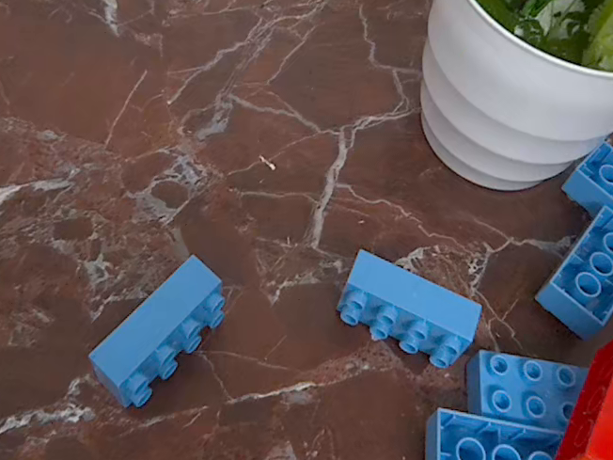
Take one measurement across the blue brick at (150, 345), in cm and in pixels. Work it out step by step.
Real size ≈ 6.5 cm
Opposite edges: (108, 388), (218, 277)
Size in pixels = √((218 - 108)² + (388 - 277)²) = 156 px
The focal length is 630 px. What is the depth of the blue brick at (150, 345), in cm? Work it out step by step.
Depth = focal length · real size / size in pixels = 630 · 6.5 / 156 = 26.2 cm
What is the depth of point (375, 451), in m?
0.296
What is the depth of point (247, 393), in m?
0.303
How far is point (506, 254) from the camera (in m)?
0.358
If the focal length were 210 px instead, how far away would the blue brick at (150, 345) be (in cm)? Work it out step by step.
Depth = focal length · real size / size in pixels = 210 · 6.5 / 156 = 8.8 cm
